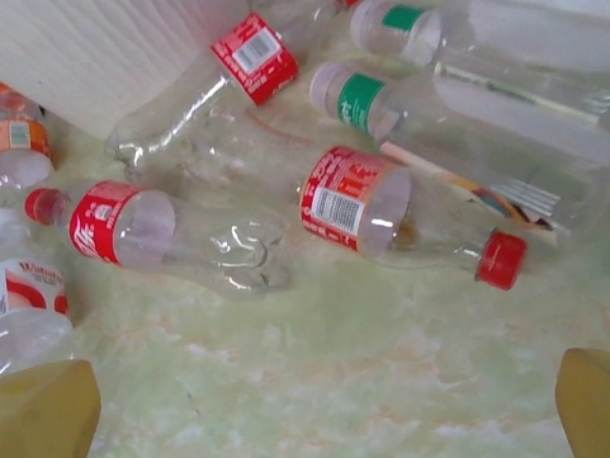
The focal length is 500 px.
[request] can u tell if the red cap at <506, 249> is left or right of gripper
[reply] right
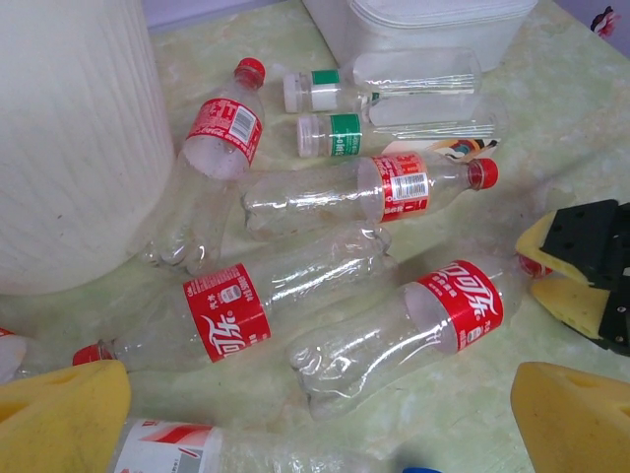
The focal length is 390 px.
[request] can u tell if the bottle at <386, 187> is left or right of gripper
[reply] right
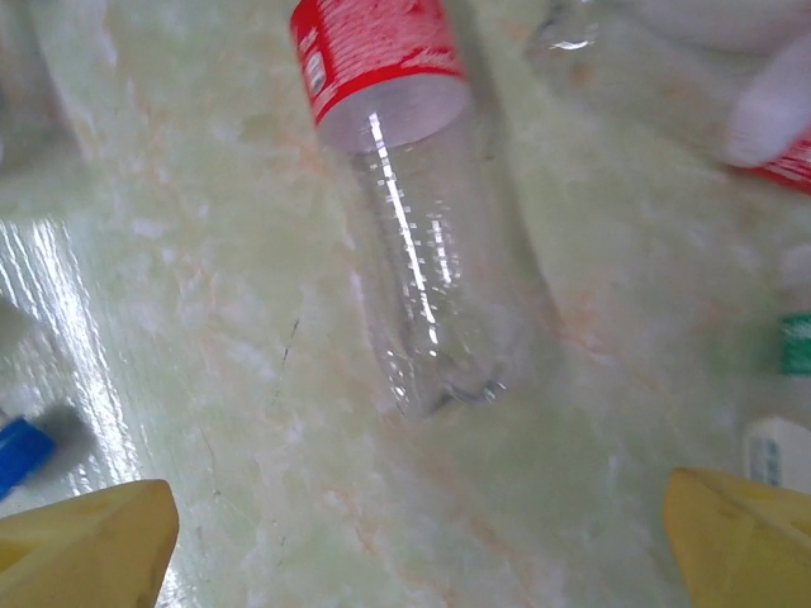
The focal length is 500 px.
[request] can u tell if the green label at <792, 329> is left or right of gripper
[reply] right
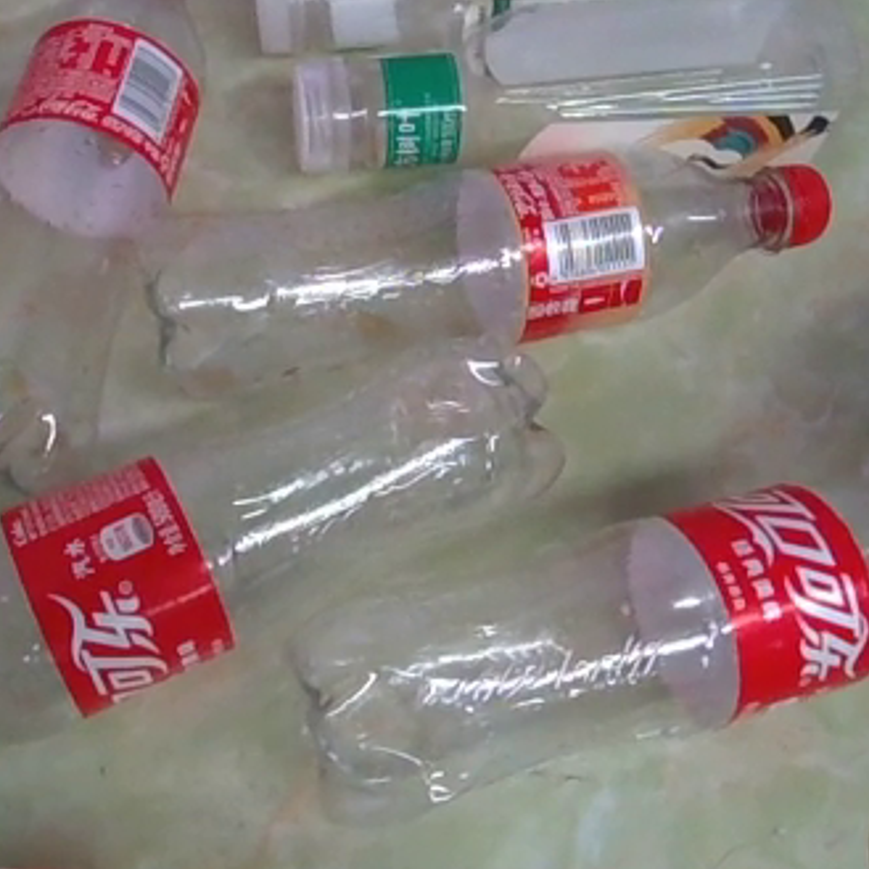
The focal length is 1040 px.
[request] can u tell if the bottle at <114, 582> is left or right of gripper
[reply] left
